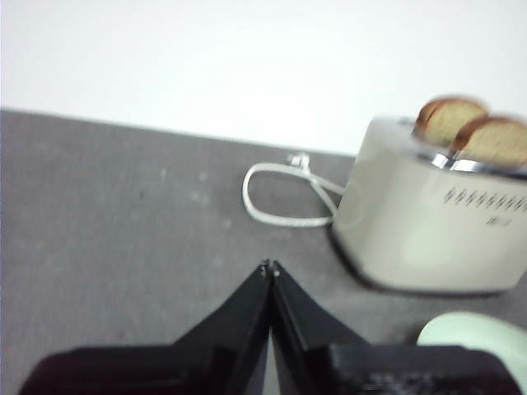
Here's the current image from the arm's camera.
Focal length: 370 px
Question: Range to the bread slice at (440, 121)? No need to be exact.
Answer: ~47 centimetres

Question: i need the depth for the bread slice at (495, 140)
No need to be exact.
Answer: ~40 centimetres

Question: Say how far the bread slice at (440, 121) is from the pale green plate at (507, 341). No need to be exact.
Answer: ~27 centimetres

